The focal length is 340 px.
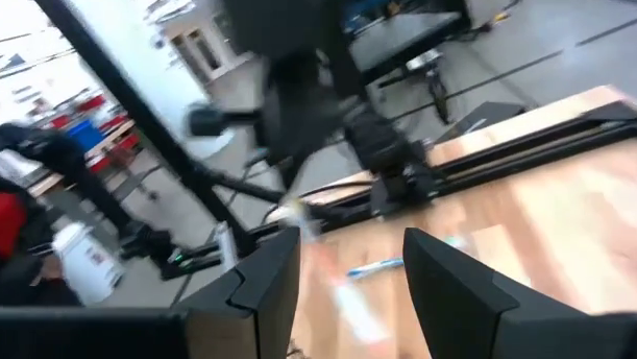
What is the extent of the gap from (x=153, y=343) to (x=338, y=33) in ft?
1.73

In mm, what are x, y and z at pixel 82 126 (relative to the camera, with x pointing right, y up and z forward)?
(-2216, 495, 3168)

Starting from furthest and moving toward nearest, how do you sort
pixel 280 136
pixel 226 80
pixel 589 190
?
pixel 226 80, pixel 589 190, pixel 280 136

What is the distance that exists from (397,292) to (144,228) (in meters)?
0.59

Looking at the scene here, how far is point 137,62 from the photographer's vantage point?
12.351 feet

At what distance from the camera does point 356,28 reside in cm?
141.4

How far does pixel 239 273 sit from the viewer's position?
2.85 inches

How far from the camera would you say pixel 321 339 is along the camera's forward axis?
493 mm

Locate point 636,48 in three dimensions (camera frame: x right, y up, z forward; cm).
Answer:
(205.8, 84.6, 217.0)

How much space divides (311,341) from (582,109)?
630 mm

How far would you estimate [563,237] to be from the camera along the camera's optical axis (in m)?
0.44

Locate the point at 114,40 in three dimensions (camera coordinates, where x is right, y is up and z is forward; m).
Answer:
(-2.184, 1.488, 3.606)

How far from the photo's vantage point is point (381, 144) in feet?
1.87

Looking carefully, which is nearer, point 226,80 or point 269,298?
point 269,298

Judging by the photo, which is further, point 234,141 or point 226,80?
point 226,80

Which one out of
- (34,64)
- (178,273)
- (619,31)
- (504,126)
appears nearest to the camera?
(504,126)

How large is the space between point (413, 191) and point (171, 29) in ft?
17.30

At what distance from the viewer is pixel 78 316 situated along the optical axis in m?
0.04

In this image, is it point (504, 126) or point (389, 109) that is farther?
point (389, 109)

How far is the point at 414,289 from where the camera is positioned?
9.4 cm

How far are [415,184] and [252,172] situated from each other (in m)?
2.95

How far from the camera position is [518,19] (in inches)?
136.55

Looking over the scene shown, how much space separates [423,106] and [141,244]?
8.394 feet
